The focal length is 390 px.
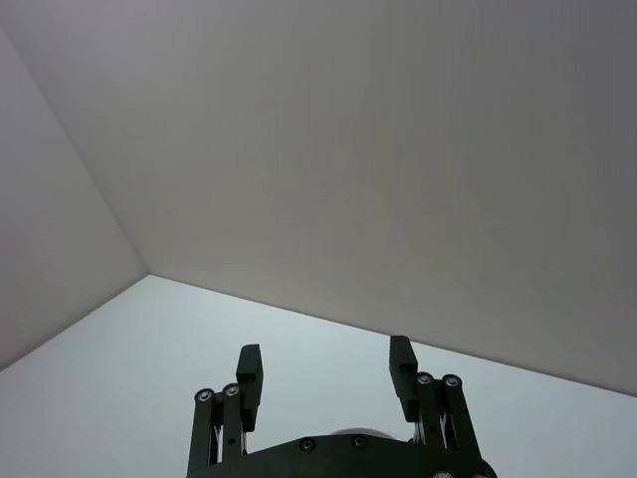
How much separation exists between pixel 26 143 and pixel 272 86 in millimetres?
492

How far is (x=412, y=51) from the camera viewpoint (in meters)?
0.287

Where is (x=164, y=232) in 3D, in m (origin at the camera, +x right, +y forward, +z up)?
(-0.281, 0.727, 0.013)

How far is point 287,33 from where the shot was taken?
0.344m

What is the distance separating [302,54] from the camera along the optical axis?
34.6 cm

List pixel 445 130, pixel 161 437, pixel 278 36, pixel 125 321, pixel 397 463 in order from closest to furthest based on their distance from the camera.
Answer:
pixel 397 463
pixel 445 130
pixel 278 36
pixel 161 437
pixel 125 321

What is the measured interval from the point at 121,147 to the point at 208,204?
0.193m

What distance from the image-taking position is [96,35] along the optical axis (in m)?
0.498

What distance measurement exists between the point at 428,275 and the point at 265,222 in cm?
22.9

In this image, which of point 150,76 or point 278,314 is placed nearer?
point 150,76

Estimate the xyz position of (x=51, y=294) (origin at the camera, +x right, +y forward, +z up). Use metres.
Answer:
(-0.474, 0.696, -0.098)

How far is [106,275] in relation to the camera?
2.522ft

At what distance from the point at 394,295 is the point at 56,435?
0.473 m

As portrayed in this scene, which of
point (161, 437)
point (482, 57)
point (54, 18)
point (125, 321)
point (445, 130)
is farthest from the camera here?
point (125, 321)

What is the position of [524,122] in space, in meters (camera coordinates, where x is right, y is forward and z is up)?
(0.143, 0.268, 0.080)

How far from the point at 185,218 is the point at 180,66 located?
0.264 metres

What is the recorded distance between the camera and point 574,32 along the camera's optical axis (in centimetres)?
22.5

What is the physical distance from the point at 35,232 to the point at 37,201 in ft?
0.173

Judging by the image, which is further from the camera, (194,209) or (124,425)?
(194,209)

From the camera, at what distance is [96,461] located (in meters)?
0.450

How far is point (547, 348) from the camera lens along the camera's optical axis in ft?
1.177

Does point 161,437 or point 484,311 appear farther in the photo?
point 161,437

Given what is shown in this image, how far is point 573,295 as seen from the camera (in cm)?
31.5
